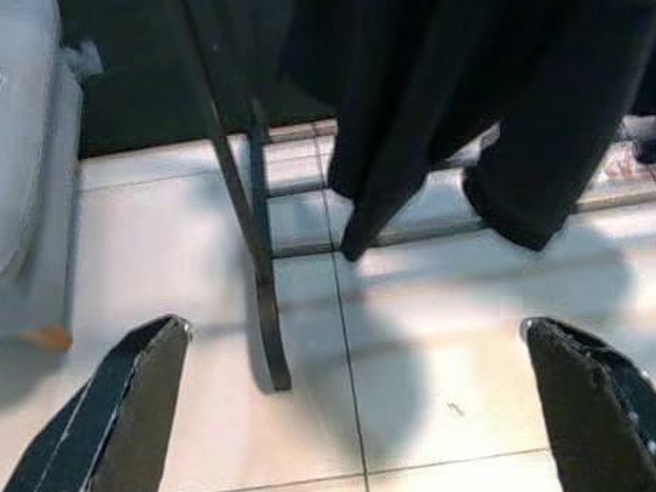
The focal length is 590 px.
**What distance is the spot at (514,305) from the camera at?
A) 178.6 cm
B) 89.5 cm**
B)

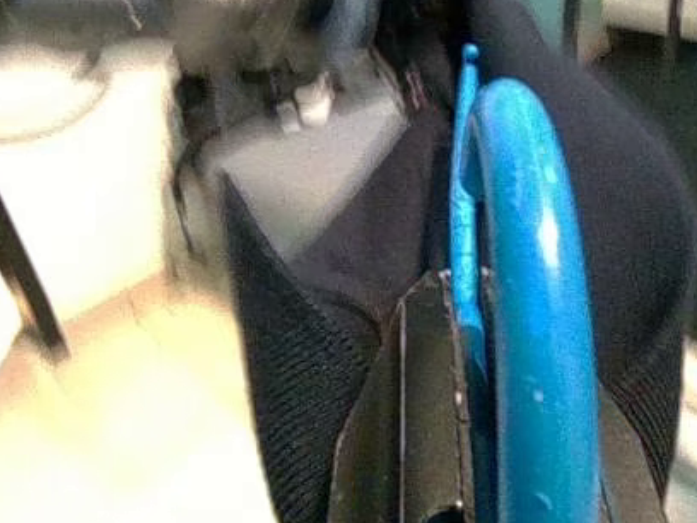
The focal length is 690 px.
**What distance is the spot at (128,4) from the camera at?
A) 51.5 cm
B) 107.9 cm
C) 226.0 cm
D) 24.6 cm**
D)

